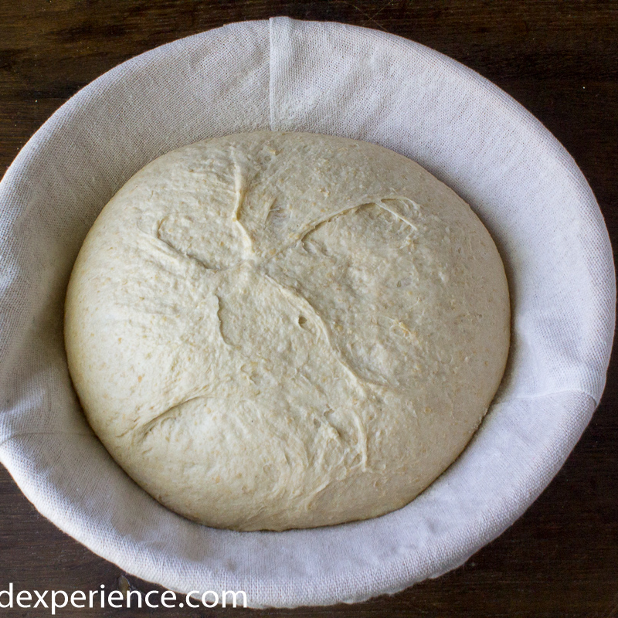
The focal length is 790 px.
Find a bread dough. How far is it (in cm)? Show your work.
Pixel: (287, 329)
Opposite edges: (65, 336), (506, 321)
Span in pixels = √((506 − 65)² + (336 − 321)²) = 441 px
Physical span ≈ 15.3 cm
Distance from the camera = focal length × physical span ÷ span in pixels = 790 × 15.3 ÷ 441 = 27.4 cm
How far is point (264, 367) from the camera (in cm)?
26.4
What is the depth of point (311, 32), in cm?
31.4
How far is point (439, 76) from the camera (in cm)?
31.2
